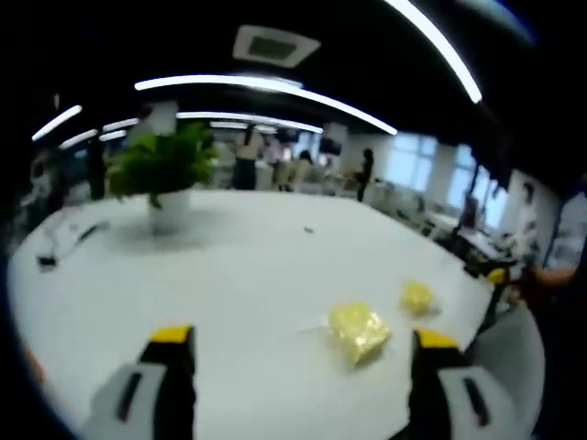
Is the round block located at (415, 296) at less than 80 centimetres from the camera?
yep

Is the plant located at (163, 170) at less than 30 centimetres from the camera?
nope

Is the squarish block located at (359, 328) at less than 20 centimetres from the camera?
nope

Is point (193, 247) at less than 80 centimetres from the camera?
yep

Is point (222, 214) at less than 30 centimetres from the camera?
nope

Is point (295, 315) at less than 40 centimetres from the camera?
yep

